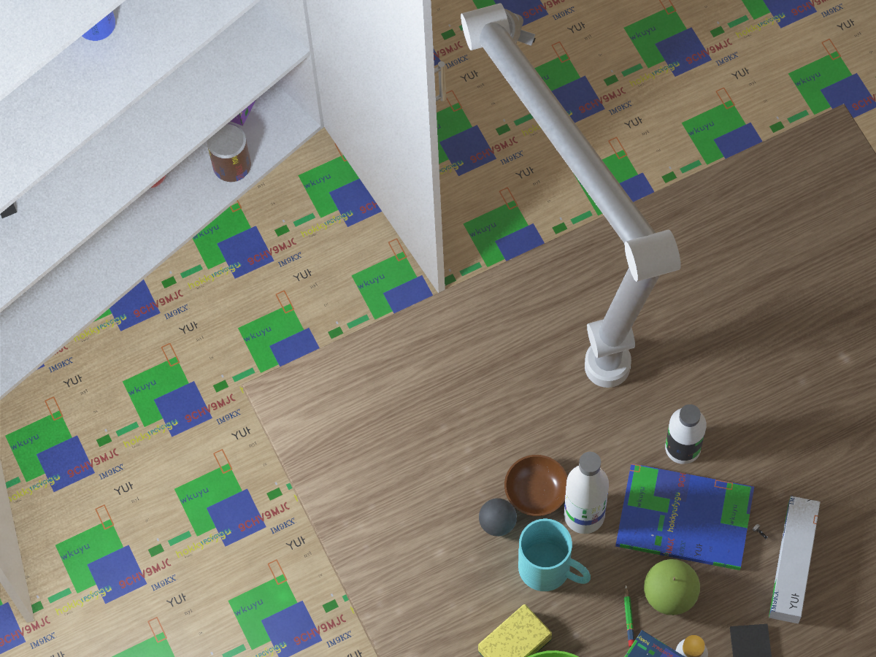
depth order the bottle seen at column 685, row 434 vs point column 13, row 552 - farther: point column 13, row 552
the bowl seen at column 536, row 485 / the ball seen at column 497, row 517 distance: 0.10 m
how much farther point column 551, row 148 is than the bowl seen at column 536, row 485: 1.10 m
point column 812, row 538 depth: 3.48 m
depth to the ball seen at column 497, row 517: 3.48 m
distance camera to point column 706, row 529: 3.51 m
